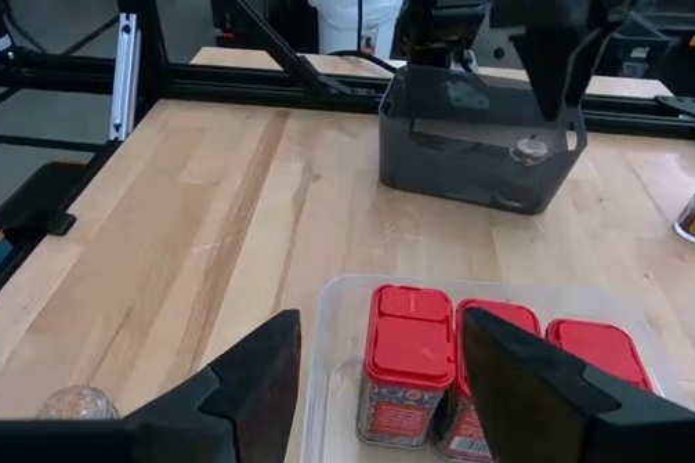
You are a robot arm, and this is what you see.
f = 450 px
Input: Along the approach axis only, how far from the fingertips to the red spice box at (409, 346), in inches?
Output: 4.4 inches.
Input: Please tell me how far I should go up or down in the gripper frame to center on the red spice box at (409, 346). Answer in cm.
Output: 7.7 centimetres down.
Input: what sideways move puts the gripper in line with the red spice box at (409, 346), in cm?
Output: 2.9 centimetres right.
